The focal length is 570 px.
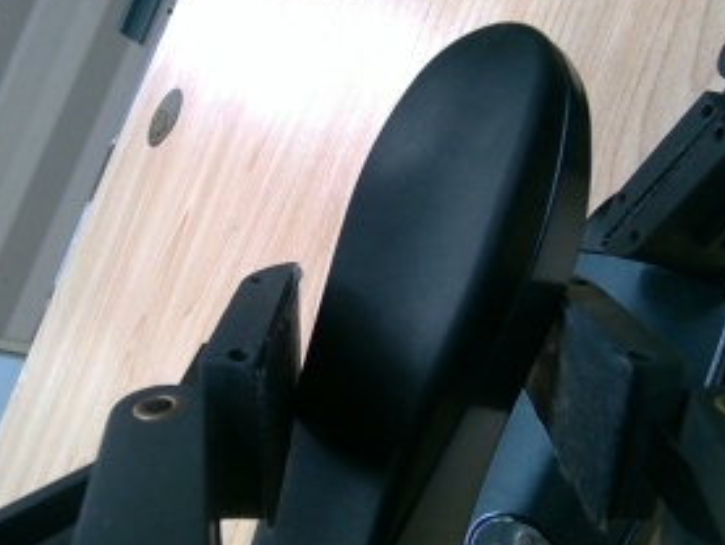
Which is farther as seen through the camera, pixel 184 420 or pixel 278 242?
pixel 278 242

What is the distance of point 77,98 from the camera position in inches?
53.42

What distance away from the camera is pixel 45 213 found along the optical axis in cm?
135.9

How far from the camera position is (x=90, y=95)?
1377mm

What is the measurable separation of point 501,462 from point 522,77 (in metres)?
0.12

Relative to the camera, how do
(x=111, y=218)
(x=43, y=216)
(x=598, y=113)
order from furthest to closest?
(x=43, y=216)
(x=111, y=218)
(x=598, y=113)

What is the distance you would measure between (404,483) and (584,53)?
176 millimetres

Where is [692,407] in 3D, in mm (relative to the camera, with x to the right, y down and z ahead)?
(36, 15, 61)

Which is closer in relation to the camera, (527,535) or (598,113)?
(527,535)

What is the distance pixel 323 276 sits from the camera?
0.25 metres

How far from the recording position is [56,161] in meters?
1.35

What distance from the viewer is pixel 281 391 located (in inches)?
3.19

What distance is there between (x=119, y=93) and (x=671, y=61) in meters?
1.49

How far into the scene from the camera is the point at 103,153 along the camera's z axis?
1.43 m

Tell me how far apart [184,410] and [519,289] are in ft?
0.14

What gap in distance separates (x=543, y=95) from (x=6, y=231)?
150.2cm

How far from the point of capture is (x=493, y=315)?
0.07m

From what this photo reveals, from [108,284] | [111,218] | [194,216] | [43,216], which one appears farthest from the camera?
[43,216]

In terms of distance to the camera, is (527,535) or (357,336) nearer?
(357,336)

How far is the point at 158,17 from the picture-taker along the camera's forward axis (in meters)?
1.44

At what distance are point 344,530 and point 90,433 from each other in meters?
0.35

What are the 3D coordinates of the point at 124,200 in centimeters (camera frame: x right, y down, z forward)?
(-18.8, -5.7, 44.5)

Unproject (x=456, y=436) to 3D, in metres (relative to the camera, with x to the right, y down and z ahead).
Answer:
(0.012, 0.020, 0.071)
